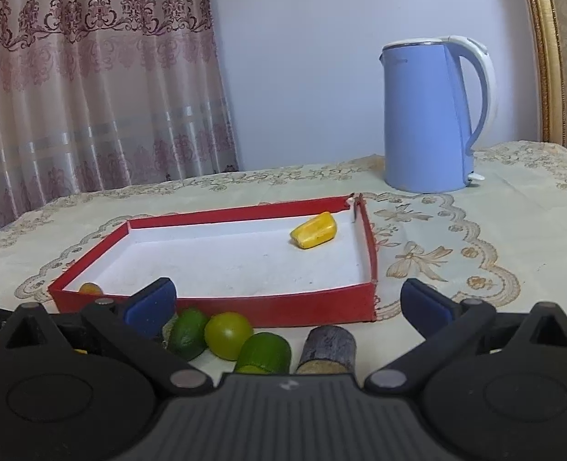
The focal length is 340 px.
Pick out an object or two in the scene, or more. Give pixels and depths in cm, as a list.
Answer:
- green tomato (227,335): 22.7 cm
- blue kettle (427,113): 44.2 cm

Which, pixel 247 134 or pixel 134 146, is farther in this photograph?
pixel 247 134

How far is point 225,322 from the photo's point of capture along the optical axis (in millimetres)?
232

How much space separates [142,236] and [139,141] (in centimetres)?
84.5

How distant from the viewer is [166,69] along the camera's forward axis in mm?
1227

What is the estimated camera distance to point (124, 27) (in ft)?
3.236

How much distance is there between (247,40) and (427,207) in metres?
1.183

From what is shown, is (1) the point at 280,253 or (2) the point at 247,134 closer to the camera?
(1) the point at 280,253

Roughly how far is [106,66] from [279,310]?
113.5 centimetres

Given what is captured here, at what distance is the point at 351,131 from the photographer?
124.7 cm

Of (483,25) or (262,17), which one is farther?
(262,17)

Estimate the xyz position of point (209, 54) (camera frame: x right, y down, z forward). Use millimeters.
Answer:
(-332, -769, 1343)

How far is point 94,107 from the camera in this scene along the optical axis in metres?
1.018

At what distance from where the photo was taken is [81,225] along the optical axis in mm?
579

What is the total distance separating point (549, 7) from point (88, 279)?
110.9cm

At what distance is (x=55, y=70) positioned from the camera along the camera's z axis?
2.717 ft

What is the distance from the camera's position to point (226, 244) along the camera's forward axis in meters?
0.411

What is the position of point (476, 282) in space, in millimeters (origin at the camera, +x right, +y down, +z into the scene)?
(169, 49, 264)
